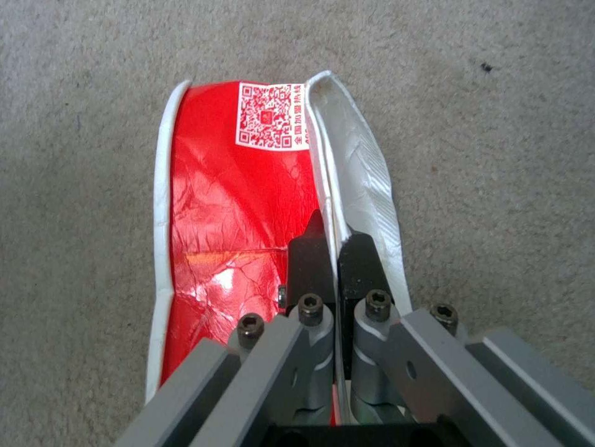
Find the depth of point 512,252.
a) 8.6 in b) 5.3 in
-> b
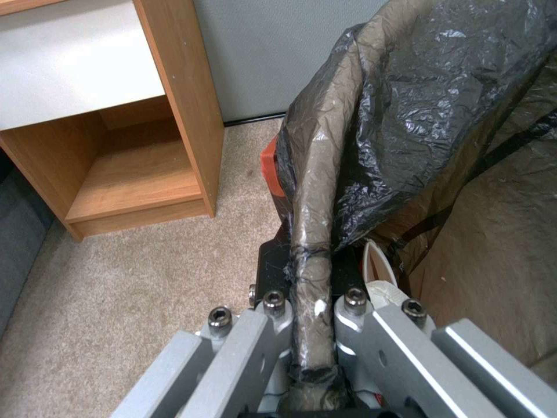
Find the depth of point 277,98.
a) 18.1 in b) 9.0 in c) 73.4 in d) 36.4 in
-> d
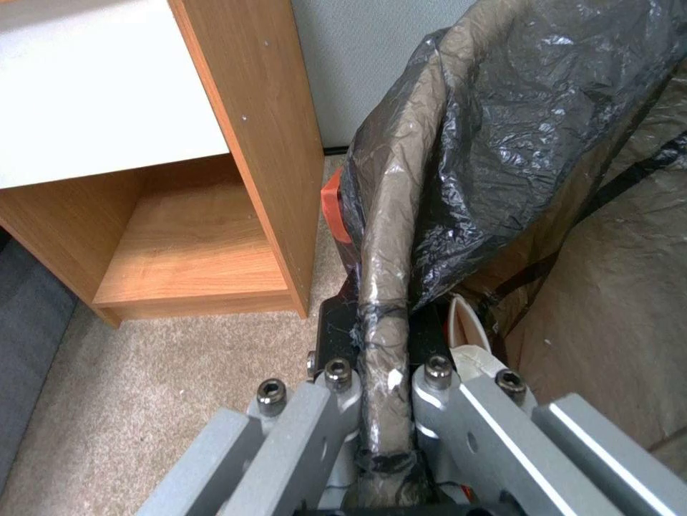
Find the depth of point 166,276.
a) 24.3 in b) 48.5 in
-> a
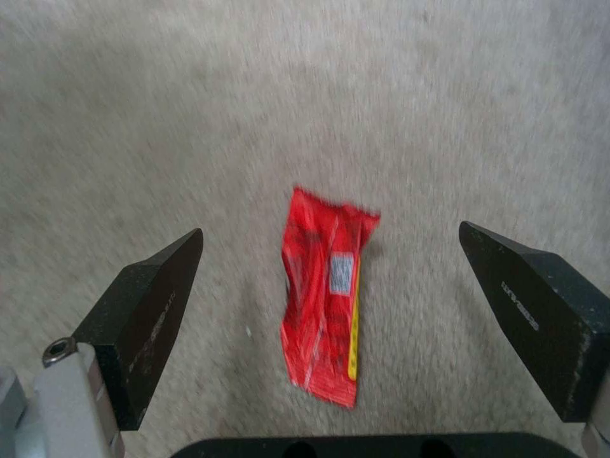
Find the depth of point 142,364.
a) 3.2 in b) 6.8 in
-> a
